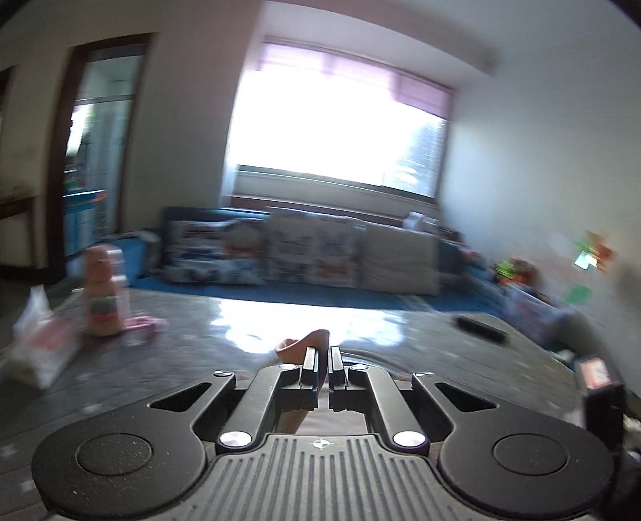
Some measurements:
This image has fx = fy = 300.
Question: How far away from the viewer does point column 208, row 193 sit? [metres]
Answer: 1.89 m

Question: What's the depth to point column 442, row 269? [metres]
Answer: 2.19 m

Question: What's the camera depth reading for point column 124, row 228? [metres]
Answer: 1.78 m

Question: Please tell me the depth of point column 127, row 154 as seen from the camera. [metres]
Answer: 1.65 m

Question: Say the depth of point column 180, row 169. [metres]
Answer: 1.78 m

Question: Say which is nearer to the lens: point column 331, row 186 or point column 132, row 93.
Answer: Point column 132, row 93

